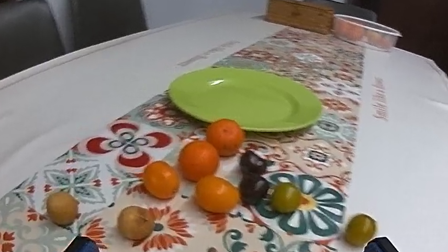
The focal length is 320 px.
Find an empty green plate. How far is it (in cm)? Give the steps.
Location: (245, 99)
Edge pixels: (170, 83), (320, 114)
Size in pixels = √((320 - 170)² + (114 - 83)²) = 153 px
True size ≈ 21.7 cm
Distance from the camera = focal length × true size / size in pixels = 320 × 21.7 / 153 = 45.4 cm
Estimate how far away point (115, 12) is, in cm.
118.1
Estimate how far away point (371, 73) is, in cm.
72.7
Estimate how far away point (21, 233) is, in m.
0.216
